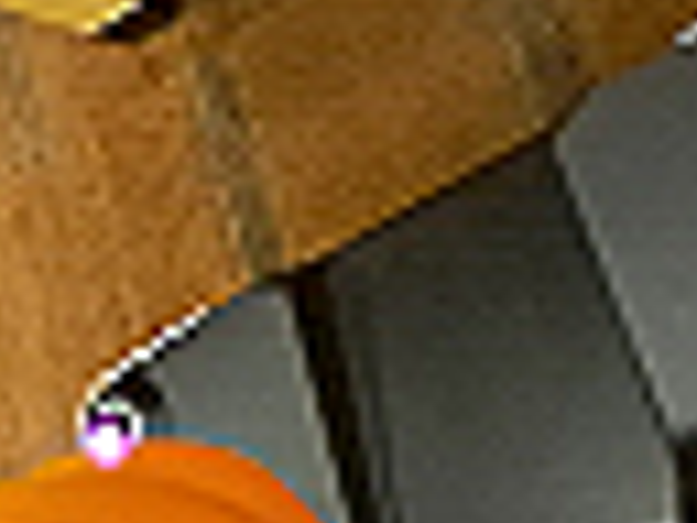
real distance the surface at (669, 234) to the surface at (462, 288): 14.0 centimeters
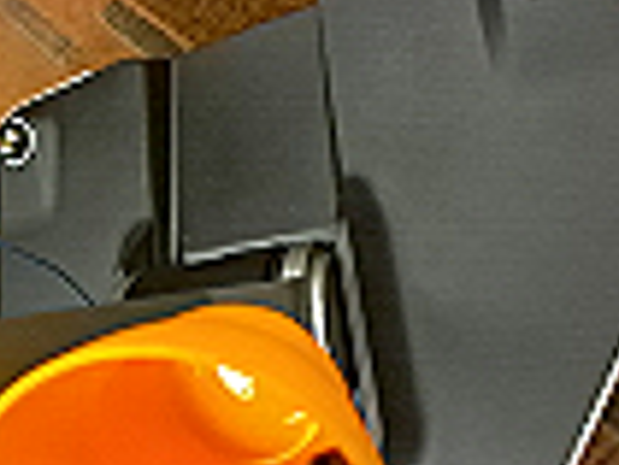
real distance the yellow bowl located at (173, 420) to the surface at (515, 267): 26.1 centimeters
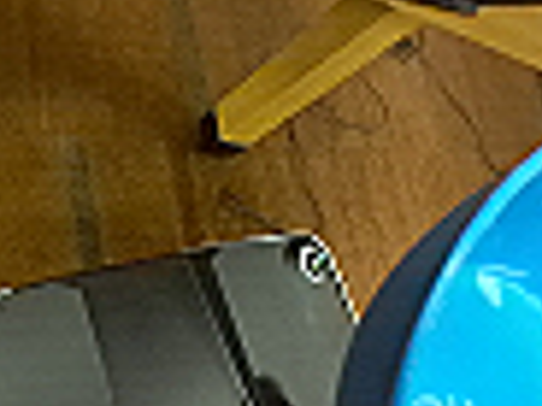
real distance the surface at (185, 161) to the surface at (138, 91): 17.3 centimeters
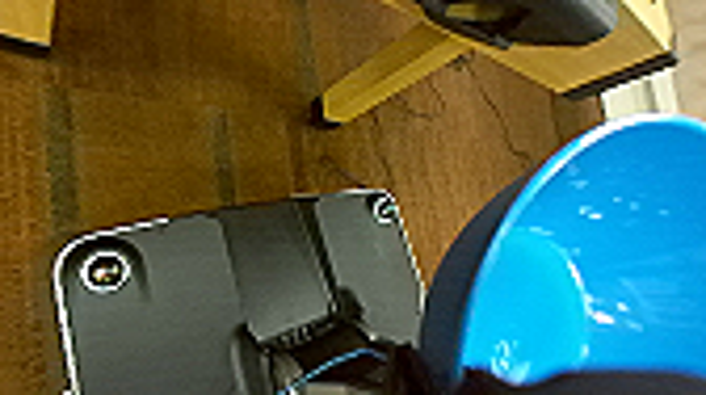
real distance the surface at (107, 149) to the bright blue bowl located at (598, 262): 89.6 centimeters
